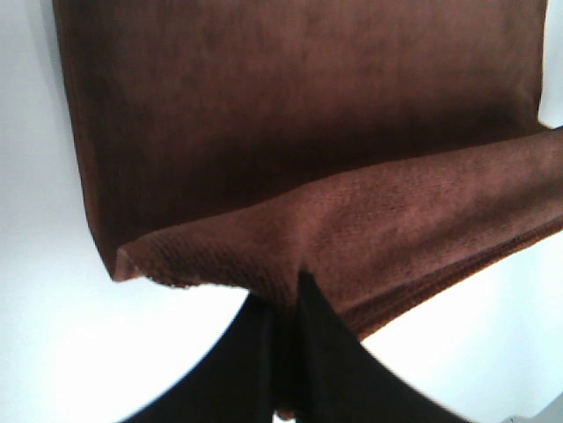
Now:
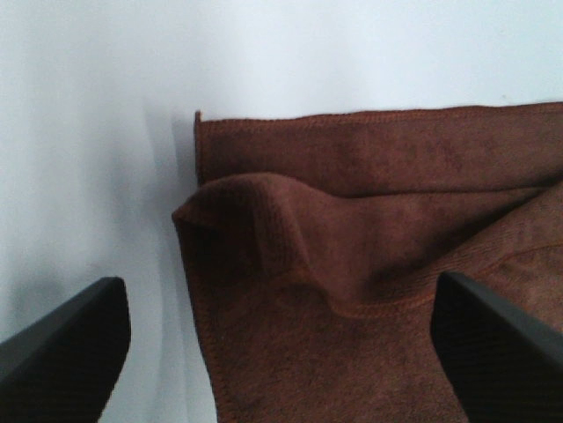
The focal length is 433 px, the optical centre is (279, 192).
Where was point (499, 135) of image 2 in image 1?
out of view
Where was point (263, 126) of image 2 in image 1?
out of view
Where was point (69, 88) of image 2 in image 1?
out of view
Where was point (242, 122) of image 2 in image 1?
out of view
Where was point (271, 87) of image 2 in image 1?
out of view
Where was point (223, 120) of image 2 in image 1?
out of view
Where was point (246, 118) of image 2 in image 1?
out of view
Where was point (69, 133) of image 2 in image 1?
out of view
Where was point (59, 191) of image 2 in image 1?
out of view
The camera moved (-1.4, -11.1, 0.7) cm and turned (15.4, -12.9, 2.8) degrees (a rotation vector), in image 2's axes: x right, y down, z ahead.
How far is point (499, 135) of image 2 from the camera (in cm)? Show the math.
In image 1: out of view, so can't triangulate
Estimated depth ≈ 22.9 cm
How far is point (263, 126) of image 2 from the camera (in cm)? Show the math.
In image 1: out of view, so can't triangulate
Estimated depth ≈ 18.4 cm
